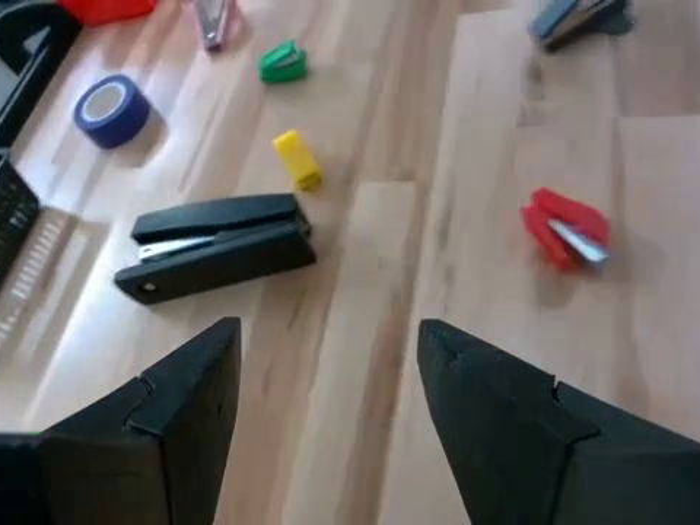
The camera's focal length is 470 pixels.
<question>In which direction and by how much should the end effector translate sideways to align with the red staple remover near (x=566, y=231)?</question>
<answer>Estimate: 0.123 meters to the right.</answer>
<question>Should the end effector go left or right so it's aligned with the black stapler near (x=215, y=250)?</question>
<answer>Left, no doubt.</answer>
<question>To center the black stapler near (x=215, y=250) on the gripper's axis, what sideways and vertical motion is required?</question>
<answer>The alignment correction needed for the black stapler near (x=215, y=250) in gripper coordinates is 0.052 meters to the left and 0.028 meters down.</answer>
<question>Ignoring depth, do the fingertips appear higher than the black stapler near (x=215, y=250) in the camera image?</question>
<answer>No.</answer>
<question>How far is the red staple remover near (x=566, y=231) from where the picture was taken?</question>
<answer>The red staple remover near (x=566, y=231) sits about 0.225 meters away.</answer>
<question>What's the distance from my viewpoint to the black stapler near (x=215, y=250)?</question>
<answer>Around 0.270 meters.</answer>
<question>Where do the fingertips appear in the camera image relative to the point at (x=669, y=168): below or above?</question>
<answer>The fingertips appear below the point at (x=669, y=168) in the camera image.</answer>
